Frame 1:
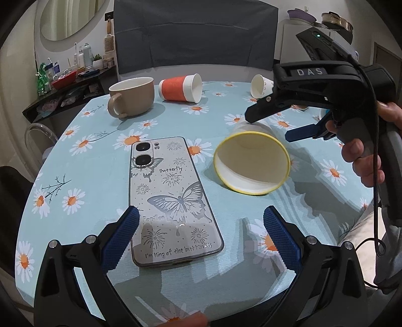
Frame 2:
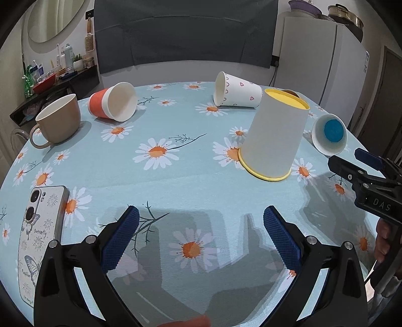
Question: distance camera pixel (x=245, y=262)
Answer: Approximately 10.7 centimeters.

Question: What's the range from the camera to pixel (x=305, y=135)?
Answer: Approximately 26.0 centimeters.

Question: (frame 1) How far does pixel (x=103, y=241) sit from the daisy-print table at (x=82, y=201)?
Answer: Approximately 11.9 centimeters.

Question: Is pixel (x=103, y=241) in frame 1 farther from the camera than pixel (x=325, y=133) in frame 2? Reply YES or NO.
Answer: NO.

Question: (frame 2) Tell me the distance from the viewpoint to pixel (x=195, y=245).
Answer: Approximately 11.8 centimeters.

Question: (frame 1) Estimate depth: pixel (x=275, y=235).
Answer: Approximately 8.6 centimeters.

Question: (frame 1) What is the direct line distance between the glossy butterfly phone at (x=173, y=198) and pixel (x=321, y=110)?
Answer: Approximately 45.5 centimeters.

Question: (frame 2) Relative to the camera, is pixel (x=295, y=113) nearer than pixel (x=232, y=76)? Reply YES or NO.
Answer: YES.

